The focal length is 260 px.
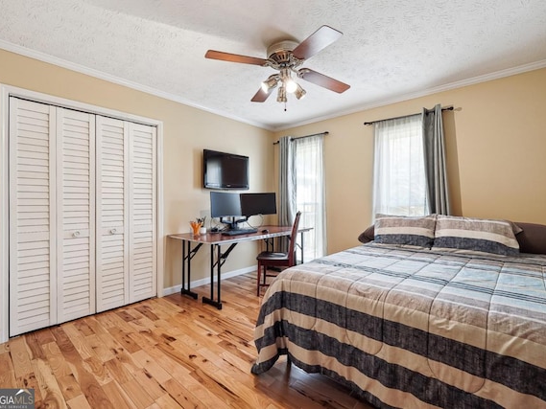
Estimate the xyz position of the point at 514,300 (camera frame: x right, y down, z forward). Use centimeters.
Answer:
(116, 46, 121)

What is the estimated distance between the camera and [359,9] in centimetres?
178

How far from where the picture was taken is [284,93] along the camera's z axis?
2.30 metres

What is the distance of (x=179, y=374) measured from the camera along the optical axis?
181 centimetres

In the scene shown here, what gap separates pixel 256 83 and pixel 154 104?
1.29m

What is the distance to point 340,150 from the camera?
3.89 metres

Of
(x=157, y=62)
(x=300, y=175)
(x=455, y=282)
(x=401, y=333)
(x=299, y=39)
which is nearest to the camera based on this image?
(x=401, y=333)

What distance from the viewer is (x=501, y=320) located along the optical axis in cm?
107

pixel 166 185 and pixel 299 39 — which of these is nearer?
pixel 299 39

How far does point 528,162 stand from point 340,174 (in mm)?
2061

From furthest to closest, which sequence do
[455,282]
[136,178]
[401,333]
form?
[136,178] > [455,282] > [401,333]

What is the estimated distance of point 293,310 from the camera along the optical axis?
169 cm

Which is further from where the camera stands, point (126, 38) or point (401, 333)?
point (126, 38)

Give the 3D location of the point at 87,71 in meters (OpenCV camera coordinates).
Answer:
(-1.86, -1.35, 2.67)

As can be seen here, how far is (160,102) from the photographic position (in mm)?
3261

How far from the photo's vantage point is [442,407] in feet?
3.69

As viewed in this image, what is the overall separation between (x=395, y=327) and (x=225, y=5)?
2229mm

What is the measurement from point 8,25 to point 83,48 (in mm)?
459

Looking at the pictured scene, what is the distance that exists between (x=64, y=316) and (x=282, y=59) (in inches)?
124

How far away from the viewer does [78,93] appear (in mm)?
2639

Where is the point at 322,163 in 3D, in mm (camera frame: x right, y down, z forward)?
(797, -654, 4067)

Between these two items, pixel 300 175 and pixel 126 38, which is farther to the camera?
pixel 300 175

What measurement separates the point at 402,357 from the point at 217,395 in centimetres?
112
